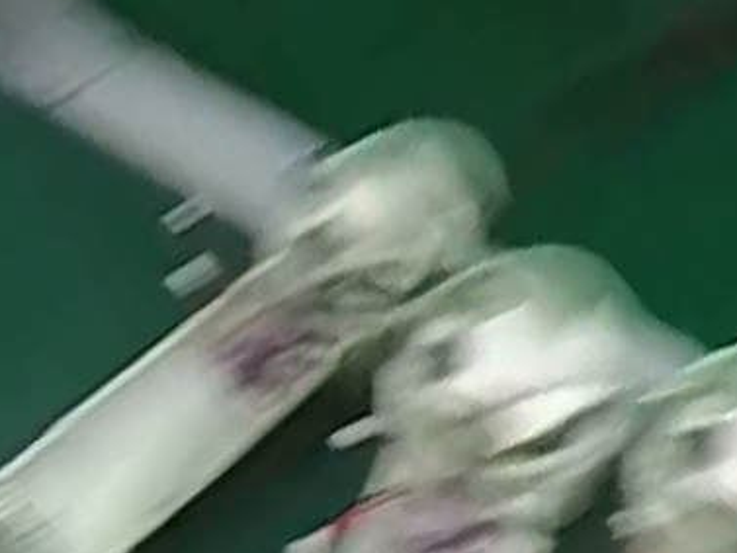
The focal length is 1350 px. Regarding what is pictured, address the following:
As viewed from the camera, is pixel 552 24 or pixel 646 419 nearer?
pixel 646 419

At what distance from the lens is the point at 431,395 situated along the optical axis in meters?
0.38

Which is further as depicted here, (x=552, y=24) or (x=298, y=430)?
(x=552, y=24)

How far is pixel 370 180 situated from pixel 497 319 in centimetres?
5.9

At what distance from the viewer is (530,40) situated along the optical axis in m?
1.03

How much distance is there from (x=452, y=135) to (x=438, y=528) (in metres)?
0.13

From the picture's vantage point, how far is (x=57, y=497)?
359 millimetres

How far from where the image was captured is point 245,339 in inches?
15.56

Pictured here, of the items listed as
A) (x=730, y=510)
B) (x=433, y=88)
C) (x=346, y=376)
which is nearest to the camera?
(x=730, y=510)

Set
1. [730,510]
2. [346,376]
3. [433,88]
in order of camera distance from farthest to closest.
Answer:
[433,88], [346,376], [730,510]

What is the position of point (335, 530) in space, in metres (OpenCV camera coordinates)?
(-0.008, 0.065, 0.341)

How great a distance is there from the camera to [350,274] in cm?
40.4

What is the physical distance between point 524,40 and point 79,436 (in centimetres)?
71.4

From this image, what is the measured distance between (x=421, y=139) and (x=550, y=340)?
0.250 feet

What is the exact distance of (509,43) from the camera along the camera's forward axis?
101.9 centimetres

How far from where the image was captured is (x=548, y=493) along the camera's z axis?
1.204 ft

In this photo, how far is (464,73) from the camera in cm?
100.8

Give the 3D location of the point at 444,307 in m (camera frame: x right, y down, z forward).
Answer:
(0.022, 0.009, 0.387)

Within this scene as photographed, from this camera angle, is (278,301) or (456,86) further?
(456,86)

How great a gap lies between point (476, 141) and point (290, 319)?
8.0 cm

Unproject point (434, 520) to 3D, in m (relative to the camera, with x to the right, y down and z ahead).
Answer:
(0.017, 0.063, 0.349)

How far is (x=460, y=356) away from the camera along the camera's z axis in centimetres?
38.1
